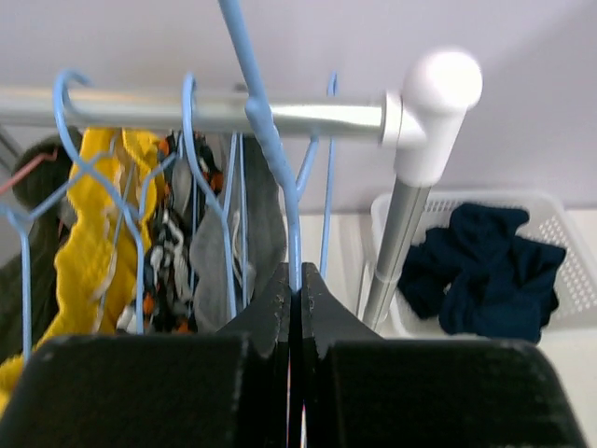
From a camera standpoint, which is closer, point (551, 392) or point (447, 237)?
point (551, 392)

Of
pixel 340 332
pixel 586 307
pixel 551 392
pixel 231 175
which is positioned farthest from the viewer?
pixel 586 307

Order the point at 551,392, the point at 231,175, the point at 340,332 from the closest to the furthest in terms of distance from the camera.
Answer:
the point at 551,392 < the point at 340,332 < the point at 231,175

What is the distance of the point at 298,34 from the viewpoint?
420 millimetres

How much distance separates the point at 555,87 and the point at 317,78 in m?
0.340

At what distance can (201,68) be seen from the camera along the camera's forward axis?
451mm

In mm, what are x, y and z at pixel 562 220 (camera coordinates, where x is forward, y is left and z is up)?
(636, -469, 9)

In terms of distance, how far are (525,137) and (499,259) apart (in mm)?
209

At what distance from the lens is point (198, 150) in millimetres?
406

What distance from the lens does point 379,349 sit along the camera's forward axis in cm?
3.2

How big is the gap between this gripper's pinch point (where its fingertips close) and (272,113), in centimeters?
6.9

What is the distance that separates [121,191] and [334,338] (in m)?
0.403

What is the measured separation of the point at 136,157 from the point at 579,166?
745mm

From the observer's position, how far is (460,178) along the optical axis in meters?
0.671

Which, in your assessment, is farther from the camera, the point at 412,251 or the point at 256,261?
the point at 412,251

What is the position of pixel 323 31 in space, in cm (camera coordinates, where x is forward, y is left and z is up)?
(41.9, -2.8, 22.7)

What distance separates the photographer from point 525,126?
1.854 feet

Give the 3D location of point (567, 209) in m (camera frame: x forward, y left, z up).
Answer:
(0.776, -0.585, 0.035)

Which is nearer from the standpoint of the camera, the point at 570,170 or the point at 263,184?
the point at 263,184

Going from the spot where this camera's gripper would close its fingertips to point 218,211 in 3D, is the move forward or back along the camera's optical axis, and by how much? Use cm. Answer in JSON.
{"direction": "forward", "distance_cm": 15.8}

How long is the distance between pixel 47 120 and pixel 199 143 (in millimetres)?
251

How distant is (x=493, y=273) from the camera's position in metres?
0.578

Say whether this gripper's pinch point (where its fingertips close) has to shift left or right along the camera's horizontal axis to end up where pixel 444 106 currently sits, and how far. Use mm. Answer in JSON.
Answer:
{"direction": "right", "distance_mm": 60}

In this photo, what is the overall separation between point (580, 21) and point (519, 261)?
1.227ft

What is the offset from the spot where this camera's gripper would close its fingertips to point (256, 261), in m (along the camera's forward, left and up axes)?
(0.255, 0.047, -0.023)

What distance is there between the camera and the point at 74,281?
30.3 centimetres

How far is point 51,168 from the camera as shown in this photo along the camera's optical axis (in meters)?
0.365
